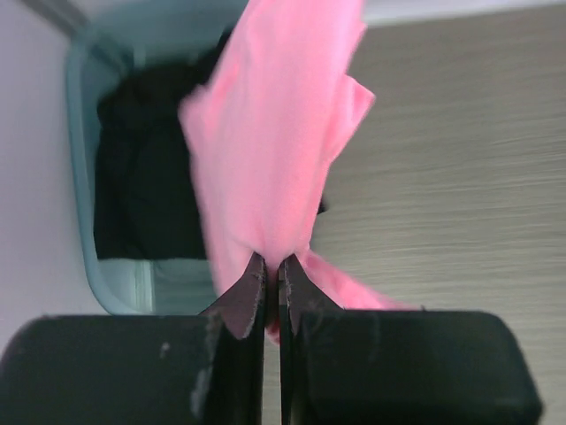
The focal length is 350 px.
[request] Estimate the distance between the camera and the point at <500, 342>. Tell me briefly.
[reply] 3.2 centimeters from the camera.
[request] Is the separation between the point at <8, 325> and the camera under 10 centimeters?
[reply] nope
[request] In this picture, how far from the camera is the point at <19, 71>? Tell me briefly.
[reply] Around 33.0 centimeters.
[request] is the point at <285, 53> more distant from the lens than the point at <80, 210>
[reply] nope
[request] What's the depth to the point at <545, 104>? Tell me briefly.
[reply] Depth: 39.9 centimeters.
[request] What is the direct line distance between the point at <80, 210> and the point at <545, 104>? Answer in a sentence.
[reply] The distance is about 54.7 centimeters.
[request] For this image, determine the depth of the point at <432, 19>. Tell me briefly.
[reply] Somewhere near 41.7 centimeters.
[request] dist the point at <8, 325> to the point at <500, 342>? Tell me briefly.
[reply] roughly 39.1 centimeters
